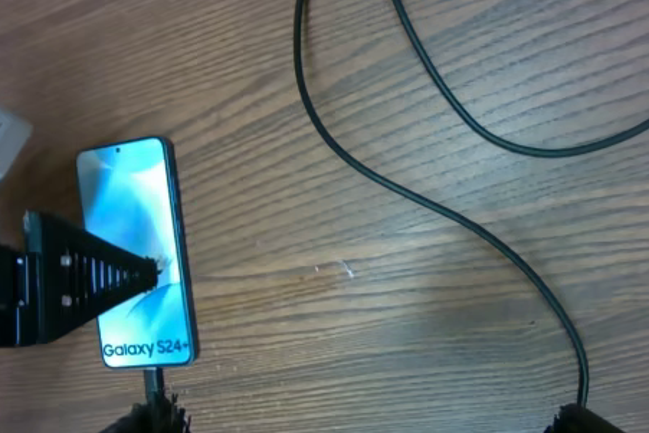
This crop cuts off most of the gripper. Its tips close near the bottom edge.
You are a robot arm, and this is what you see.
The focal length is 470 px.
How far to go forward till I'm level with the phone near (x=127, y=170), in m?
0.24
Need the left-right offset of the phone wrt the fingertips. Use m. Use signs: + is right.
-0.17
